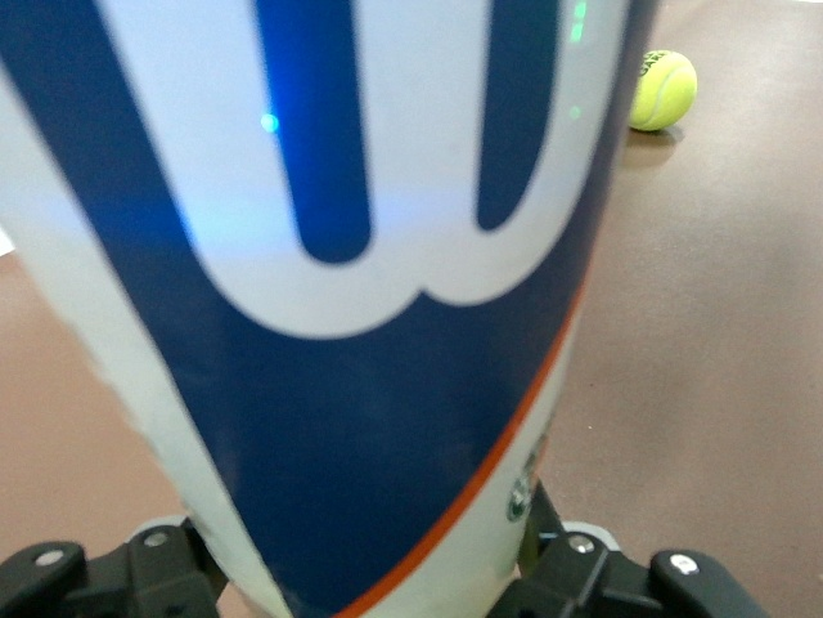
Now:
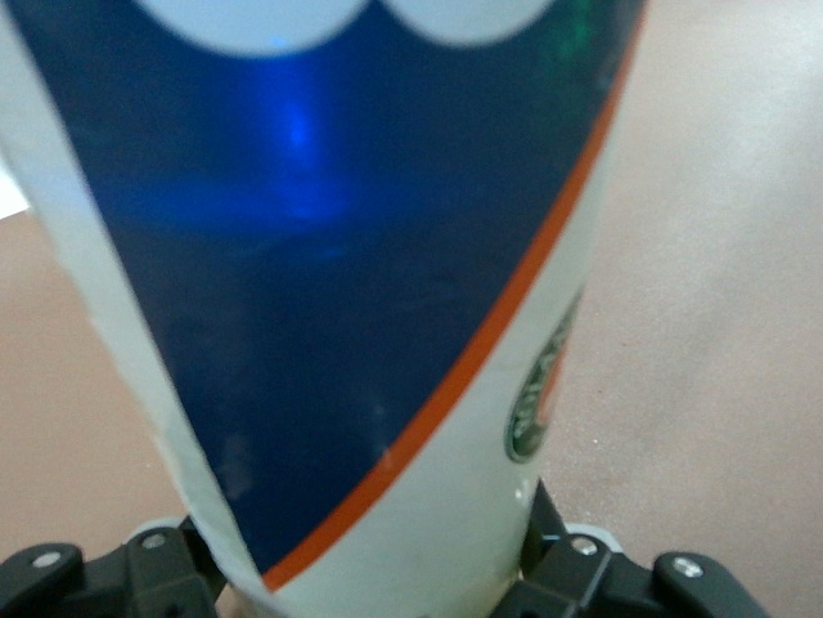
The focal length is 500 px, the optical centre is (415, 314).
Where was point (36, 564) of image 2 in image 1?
on the gripper
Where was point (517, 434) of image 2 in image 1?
moved
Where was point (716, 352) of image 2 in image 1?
[694, 349]
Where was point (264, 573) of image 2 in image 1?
moved
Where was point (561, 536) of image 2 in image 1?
on the gripper
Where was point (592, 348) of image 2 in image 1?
[582, 349]
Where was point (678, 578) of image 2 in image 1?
on the gripper
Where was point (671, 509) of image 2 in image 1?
[660, 488]
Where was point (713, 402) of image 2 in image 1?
[692, 394]
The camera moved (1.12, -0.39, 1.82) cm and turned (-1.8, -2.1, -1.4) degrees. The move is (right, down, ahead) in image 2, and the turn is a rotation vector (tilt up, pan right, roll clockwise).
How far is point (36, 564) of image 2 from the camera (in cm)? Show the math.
Match in image 1: it moves with the camera, so can't triangulate
Estimated depth ≈ 9.9 cm
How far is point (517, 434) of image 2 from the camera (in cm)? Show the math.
Match in image 1: it moved, so can't triangulate
Estimated depth ≈ 10.9 cm
